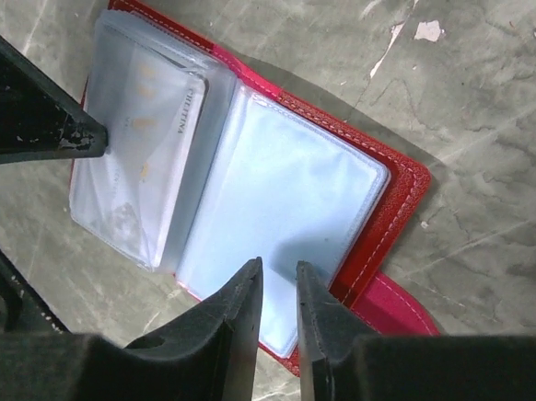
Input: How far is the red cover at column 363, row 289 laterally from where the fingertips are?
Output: 31 mm to the right, more or less.
